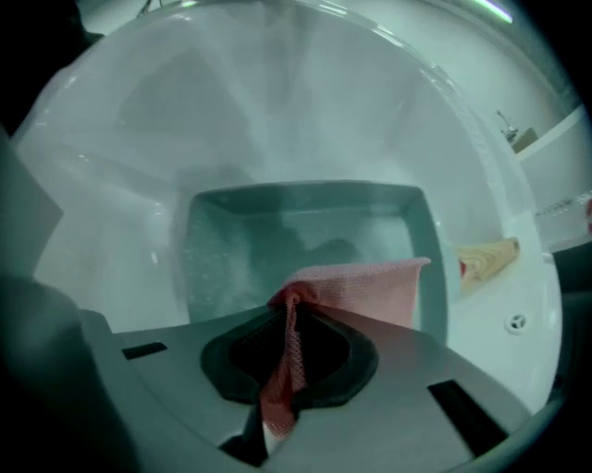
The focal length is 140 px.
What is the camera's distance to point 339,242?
12.4 cm

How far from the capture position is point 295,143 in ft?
0.434

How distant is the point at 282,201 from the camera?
11.5 centimetres

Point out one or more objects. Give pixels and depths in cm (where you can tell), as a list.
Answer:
- pink mesh scrubber (370, 286)
- square grey pan (304, 241): 12.4 cm

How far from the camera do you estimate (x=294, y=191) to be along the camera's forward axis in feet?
0.345

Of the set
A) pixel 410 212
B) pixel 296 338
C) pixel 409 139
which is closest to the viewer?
pixel 296 338

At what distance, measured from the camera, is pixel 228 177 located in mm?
130

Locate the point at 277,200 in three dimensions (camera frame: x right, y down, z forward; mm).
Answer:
(-15, -28, 114)

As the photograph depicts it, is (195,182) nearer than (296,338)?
No

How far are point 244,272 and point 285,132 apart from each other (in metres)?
0.139

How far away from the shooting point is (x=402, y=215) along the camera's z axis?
0.126 metres

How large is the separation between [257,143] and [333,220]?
0.106 m

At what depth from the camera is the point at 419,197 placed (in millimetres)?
103

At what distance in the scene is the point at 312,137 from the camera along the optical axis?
13.2 cm

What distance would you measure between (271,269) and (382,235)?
110 millimetres

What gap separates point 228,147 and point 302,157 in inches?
3.08

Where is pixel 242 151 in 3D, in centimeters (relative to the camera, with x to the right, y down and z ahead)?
(-5.1, -8.2, 12.2)

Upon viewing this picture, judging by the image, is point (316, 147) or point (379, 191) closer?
point (379, 191)
